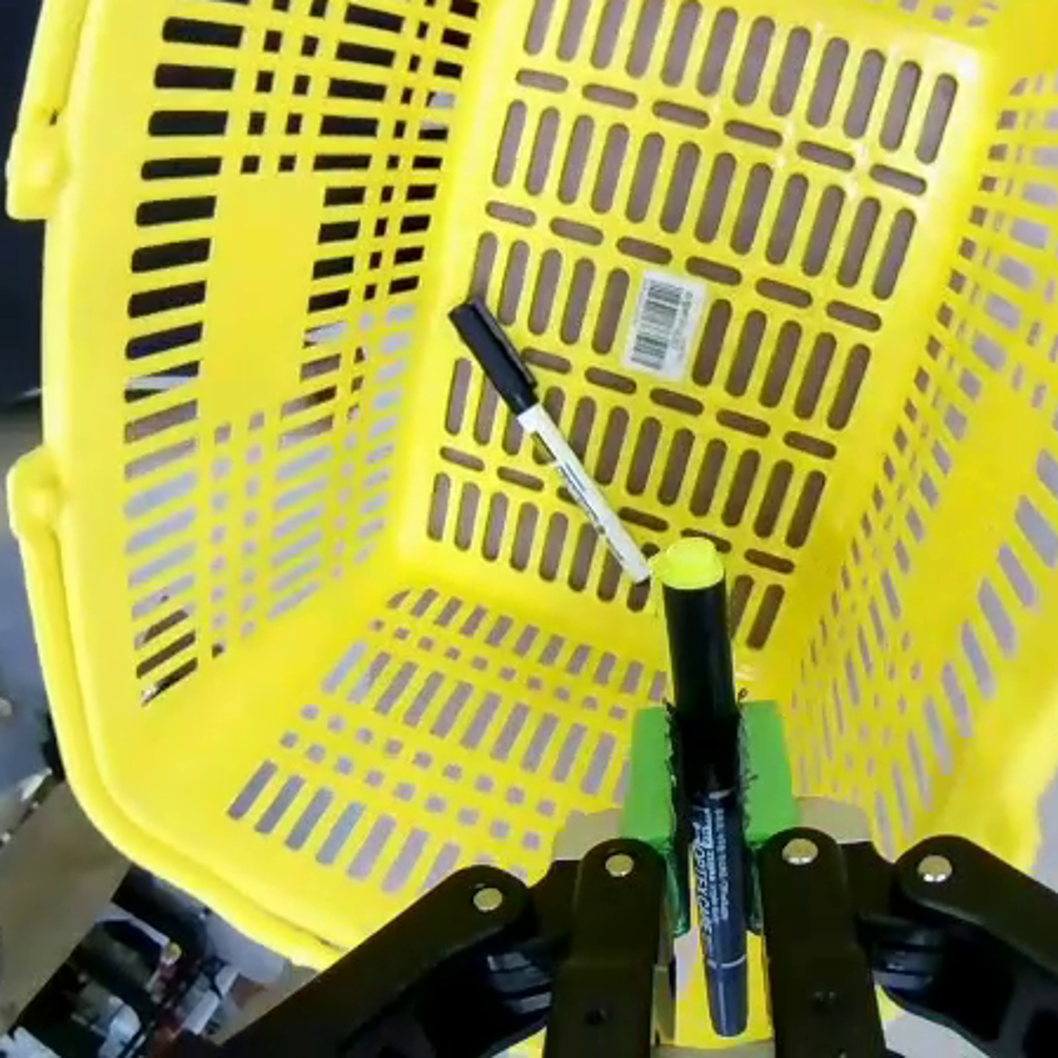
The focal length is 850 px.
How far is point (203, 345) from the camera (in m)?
0.219
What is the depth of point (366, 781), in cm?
28.1
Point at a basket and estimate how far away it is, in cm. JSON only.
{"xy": [986, 196], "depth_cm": 26.1}
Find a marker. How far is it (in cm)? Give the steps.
Location: (488, 345)
Edges: (462, 305), (645, 579)
Apparent size = sqrt((645 - 462)**2 + (579 - 305)**2) = 329 px
Real size ~ 13.7 cm
Depth = focal length * real size / apparent size = 850 * 13.7 / 329 = 35.4 cm
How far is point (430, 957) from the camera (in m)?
0.086
